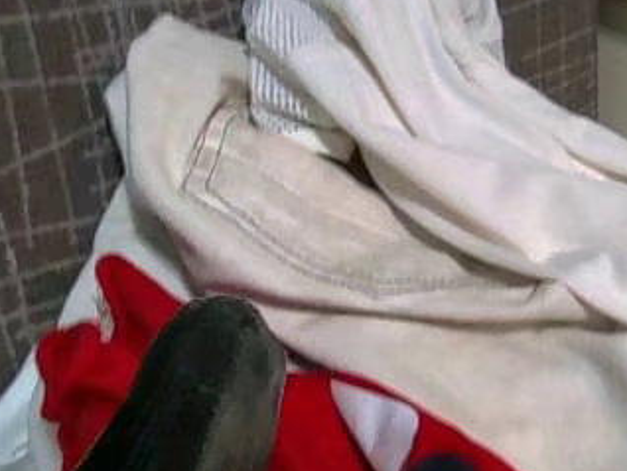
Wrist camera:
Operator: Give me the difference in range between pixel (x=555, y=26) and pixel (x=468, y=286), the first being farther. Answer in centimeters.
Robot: 17 cm.
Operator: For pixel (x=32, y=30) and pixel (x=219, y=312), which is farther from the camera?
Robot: Pixel (x=32, y=30).
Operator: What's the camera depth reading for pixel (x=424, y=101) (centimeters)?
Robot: 28 cm.
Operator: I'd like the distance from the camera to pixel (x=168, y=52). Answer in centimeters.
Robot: 27 cm.
